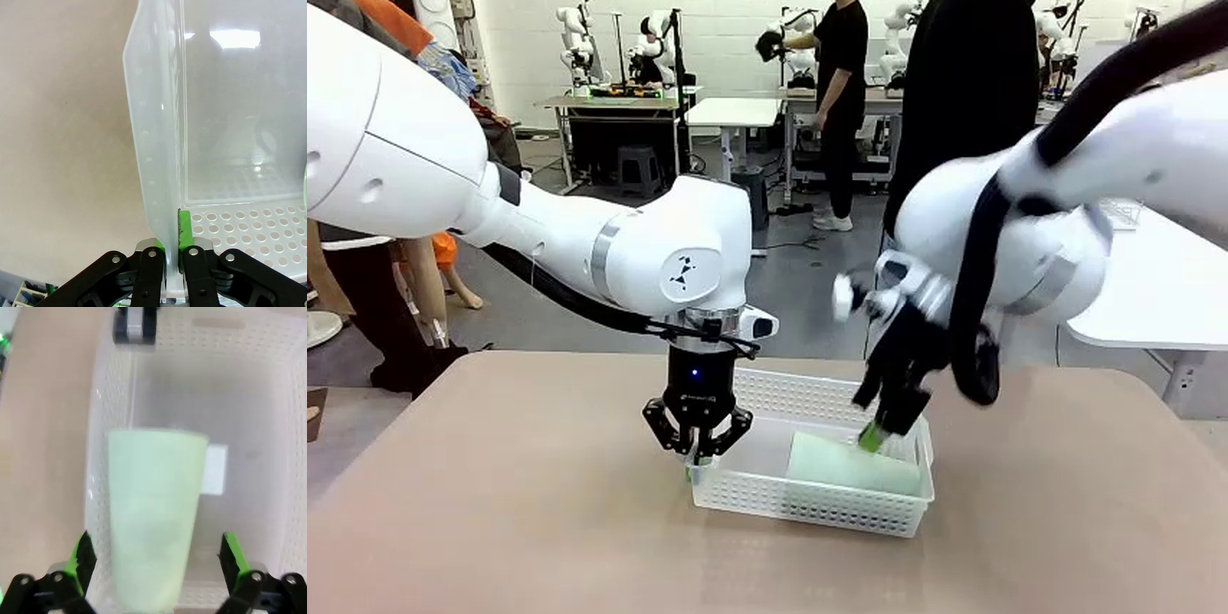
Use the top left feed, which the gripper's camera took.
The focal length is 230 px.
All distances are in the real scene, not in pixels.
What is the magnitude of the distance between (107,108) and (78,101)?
2.4cm

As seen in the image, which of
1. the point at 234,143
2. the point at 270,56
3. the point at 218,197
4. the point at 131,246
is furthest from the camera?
the point at 131,246

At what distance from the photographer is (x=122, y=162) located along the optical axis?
0.627ft

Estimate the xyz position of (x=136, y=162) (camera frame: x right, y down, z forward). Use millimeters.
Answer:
(-14, 8, 190)

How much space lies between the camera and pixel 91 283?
0.080m

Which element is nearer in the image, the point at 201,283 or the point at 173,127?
the point at 201,283

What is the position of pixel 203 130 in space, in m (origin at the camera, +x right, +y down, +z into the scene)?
(0.036, -0.017, 0.168)

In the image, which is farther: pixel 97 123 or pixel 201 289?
pixel 97 123

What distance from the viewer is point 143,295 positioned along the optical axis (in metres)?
0.073

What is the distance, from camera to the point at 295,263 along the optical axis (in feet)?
0.441

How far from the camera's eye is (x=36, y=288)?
2608 mm

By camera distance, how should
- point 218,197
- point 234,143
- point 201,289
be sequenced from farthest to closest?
point 218,197
point 234,143
point 201,289

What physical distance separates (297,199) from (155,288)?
175mm

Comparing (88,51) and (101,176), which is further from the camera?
(101,176)

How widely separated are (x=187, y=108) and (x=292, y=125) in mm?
83

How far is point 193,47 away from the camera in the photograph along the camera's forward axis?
138mm

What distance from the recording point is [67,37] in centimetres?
14.3

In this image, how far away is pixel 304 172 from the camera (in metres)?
0.175

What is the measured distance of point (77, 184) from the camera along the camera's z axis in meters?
0.210

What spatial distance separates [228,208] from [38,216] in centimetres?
21.1

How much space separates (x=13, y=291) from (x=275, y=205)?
4.240 meters

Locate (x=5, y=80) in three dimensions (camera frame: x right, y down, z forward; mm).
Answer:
(-129, -63, 164)

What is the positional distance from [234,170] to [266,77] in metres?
0.081
